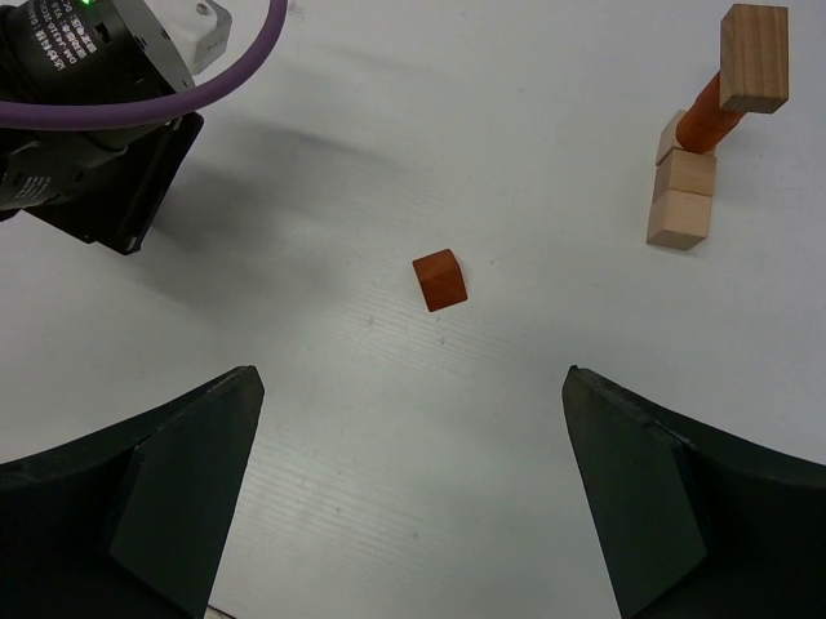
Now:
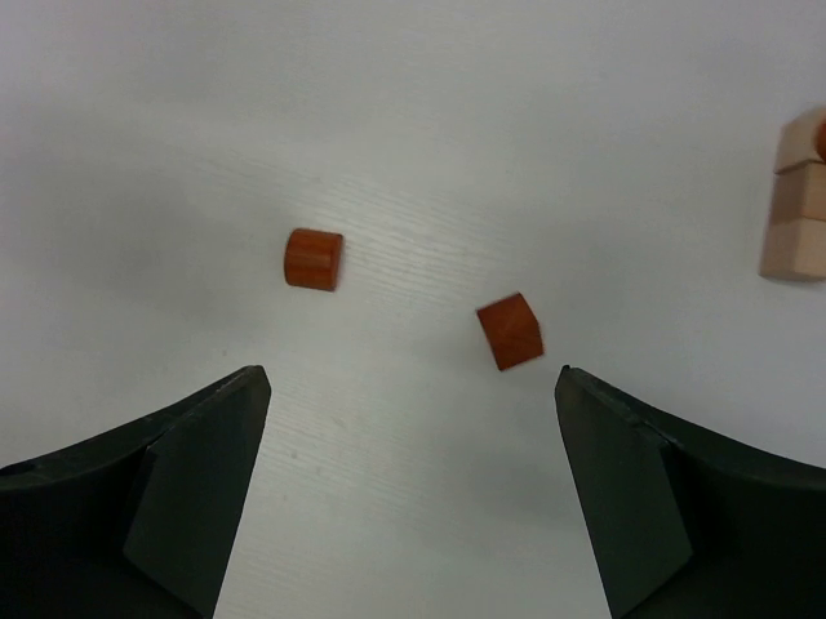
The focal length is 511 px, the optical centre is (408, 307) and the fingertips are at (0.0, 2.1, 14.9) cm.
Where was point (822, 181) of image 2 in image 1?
[684, 163]
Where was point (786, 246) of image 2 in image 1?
[660, 213]
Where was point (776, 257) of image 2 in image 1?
[654, 224]
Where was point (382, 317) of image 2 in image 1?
[335, 266]
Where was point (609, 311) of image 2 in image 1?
[523, 267]
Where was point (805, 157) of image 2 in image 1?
[671, 146]
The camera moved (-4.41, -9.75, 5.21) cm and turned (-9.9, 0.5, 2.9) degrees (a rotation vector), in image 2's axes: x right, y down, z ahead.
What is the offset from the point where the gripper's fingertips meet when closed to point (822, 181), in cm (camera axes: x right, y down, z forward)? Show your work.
In image 1: (684, 163)
Lens distortion: small
Corrected for the turn = (684, 163) rotated by (9.9, -0.5, -2.9) degrees = (687, 48)
Disparity in x = 687 - 822 = -135 px
Pixels from centre = 687 - 408 = 279 px
Depth = (focal length · move right - pixels from centre · move ahead) / disparity = (511 · (-4.41) - 279 · 5.21) / (-135) = (-2253.51 - 1453.59) / (-135) = -3707.1 / (-135) = 27.5 cm
Right of the camera ≈ 22.7 cm
Down from the camera ≈ -6.9 cm
Offset = (right, down, depth) - fingertips = (22.7, -6.9, 27.5) - (0.0, 2.1, 14.9) = (22.7, -9.0, 12.6) cm
Between the fingers? no
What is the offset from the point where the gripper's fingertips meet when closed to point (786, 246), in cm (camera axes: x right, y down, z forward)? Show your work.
In image 1: (660, 213)
Lens distortion: small
Corrected for the turn = (660, 213) rotated by (9.9, -0.5, -2.9) degrees = (660, 105)
Disparity in y = 105 - 246 = -141 px
Pixels from centre = 105 - 307 = -202 px
Depth = (focal length · move down - pixels from centre · move ahead) / disparity = (511 · (-9.75) - (-202) · 5.21) / (-141) = (-4982.25 - (-1052.42)) / (-141) = -3929.83 / (-141) = 27.9 cm
Right of the camera ≈ 21.0 cm
Down from the camera ≈ -3.4 cm
Offset = (right, down, depth) - fingertips = (21.0, -3.4, 27.9) - (0.0, 2.1, 14.9) = (21.0, -5.5, 13.0) cm
Between the fingers? no
